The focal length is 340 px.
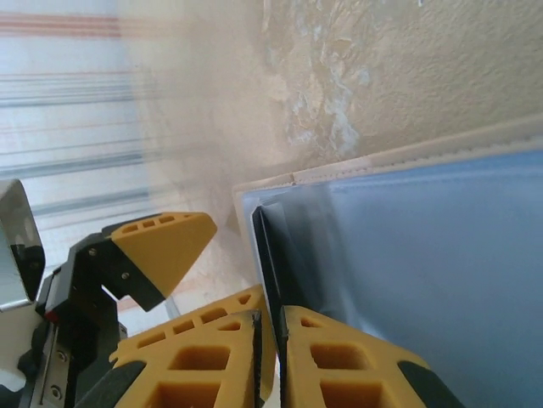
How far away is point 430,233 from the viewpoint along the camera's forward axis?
80 mm

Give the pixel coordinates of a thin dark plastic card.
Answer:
(261, 246)

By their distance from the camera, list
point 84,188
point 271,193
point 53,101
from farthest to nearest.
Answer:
point 84,188
point 53,101
point 271,193

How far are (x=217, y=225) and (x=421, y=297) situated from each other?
0.574 feet

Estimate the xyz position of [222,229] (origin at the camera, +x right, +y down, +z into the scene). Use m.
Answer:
(-0.033, 0.019, 0.233)

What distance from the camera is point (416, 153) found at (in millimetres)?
79

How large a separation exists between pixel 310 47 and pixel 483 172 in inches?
2.63

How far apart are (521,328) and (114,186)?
0.66 meters

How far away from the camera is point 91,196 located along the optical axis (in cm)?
61.6

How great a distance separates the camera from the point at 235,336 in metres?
0.07

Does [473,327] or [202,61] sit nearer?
[473,327]

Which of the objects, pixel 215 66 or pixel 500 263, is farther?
pixel 215 66

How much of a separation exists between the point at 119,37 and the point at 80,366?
0.58 metres

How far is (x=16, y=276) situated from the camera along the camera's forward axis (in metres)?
0.13

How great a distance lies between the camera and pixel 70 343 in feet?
0.50

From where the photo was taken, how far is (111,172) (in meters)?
0.62

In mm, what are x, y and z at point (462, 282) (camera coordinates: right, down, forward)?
(43, 18, 75)

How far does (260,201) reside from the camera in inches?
6.32
